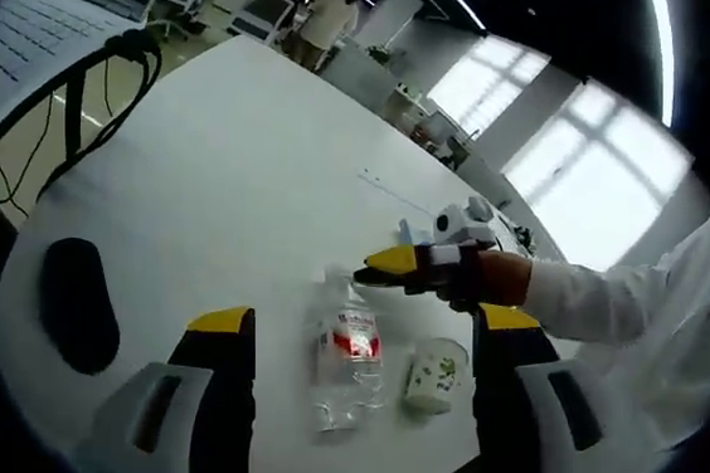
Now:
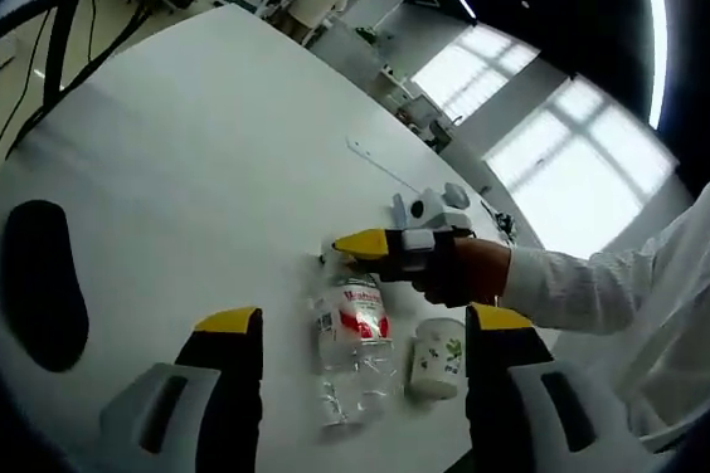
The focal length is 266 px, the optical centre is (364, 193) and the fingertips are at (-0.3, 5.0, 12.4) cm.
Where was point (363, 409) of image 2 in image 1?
[353, 418]
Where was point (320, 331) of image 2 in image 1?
[318, 349]
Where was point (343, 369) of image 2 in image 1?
[338, 382]
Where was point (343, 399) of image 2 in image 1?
[335, 408]
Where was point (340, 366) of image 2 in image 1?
[336, 380]
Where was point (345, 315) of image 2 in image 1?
[338, 335]
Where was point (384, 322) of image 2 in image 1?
[375, 342]
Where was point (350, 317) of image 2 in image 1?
[343, 337]
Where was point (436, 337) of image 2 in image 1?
[431, 356]
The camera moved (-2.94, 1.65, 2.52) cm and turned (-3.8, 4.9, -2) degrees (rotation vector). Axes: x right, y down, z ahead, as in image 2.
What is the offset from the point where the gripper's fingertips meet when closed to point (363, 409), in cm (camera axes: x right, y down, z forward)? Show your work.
Same point in image 1: (353, 418)
Lens distortion: too large to triangulate
Depth by eye ≈ 14.9 cm
Right of the camera ≈ -0.1 cm
Down from the camera ≈ 16.1 cm
From the fingertips = (right, down, depth) - fingertips = (-0.1, 16.1, 14.9) - (-0.3, 5.0, 12.4) = (0.2, 11.1, 2.5) cm
Between the fingers? no
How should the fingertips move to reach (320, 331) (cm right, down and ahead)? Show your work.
Same point in image 1: (318, 349)
Lens distortion: too large to triangulate
Depth by eye ≈ 19.3 cm
Right of the camera ≈ -3.6 cm
Down from the camera ≈ 11.2 cm
From the fingertips = (right, down, depth) - fingertips = (-3.6, 11.2, 19.3) - (-0.3, 5.0, 12.4) = (-3.3, 6.2, 6.9) cm
Between the fingers? no
